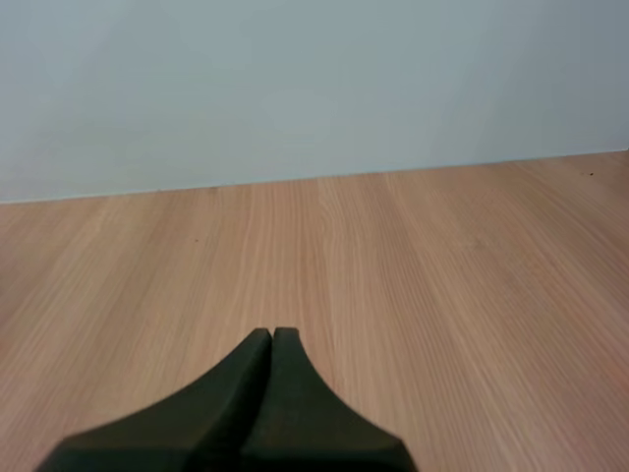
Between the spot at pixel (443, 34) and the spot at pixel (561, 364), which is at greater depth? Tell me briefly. My answer is the spot at pixel (443, 34).
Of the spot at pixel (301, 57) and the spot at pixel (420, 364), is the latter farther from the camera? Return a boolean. false
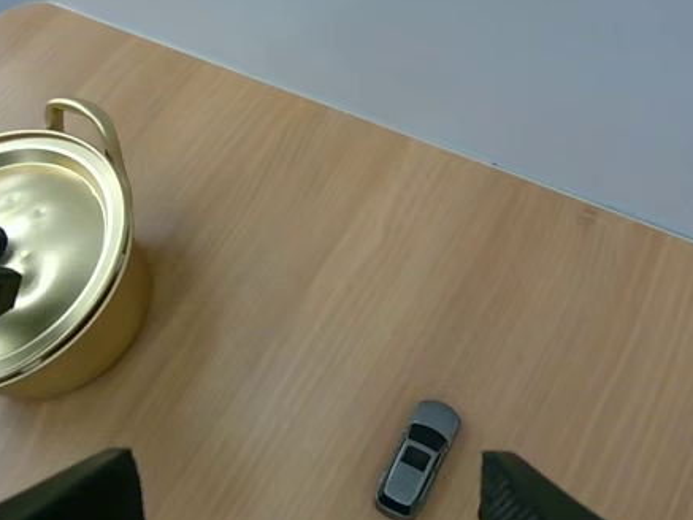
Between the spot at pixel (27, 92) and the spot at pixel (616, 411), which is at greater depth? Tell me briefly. My answer is the spot at pixel (27, 92).
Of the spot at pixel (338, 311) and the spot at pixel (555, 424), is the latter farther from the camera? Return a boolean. false
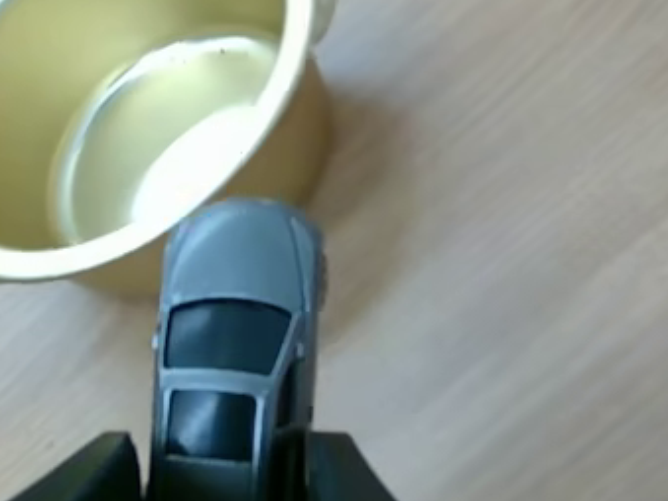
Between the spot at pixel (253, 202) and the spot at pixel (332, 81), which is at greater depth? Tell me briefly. My answer is the spot at pixel (332, 81).
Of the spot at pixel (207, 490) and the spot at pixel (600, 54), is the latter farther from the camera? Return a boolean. true
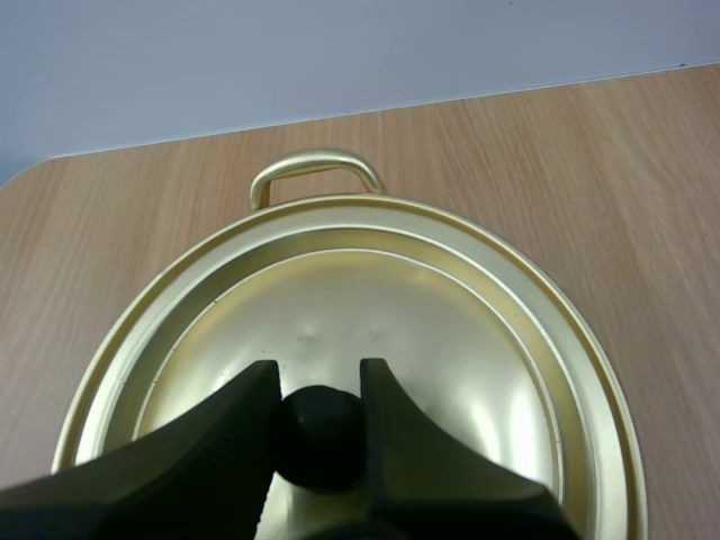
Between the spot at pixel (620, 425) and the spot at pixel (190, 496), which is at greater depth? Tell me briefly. My answer is the spot at pixel (620, 425).
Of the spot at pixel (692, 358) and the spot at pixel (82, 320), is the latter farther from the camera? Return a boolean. true
